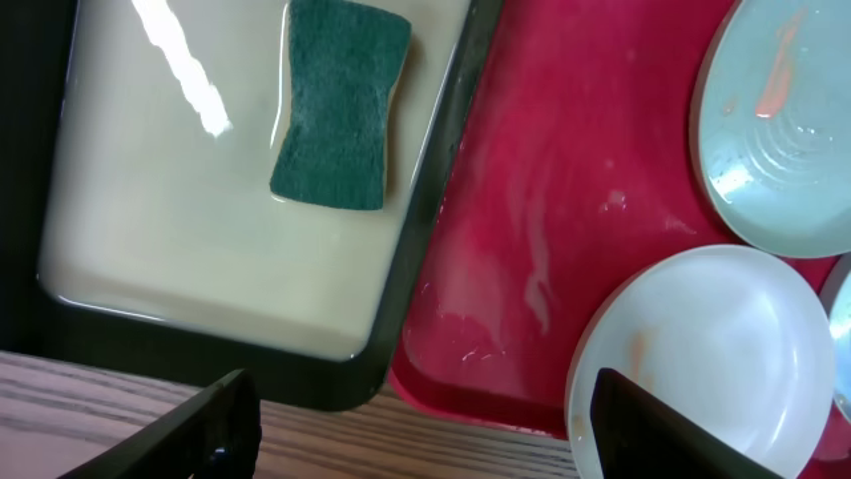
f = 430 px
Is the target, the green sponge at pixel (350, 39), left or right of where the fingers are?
left

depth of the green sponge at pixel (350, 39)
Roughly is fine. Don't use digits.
nineteen centimetres

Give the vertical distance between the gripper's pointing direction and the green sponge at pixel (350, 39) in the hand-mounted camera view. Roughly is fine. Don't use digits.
up: seven centimetres

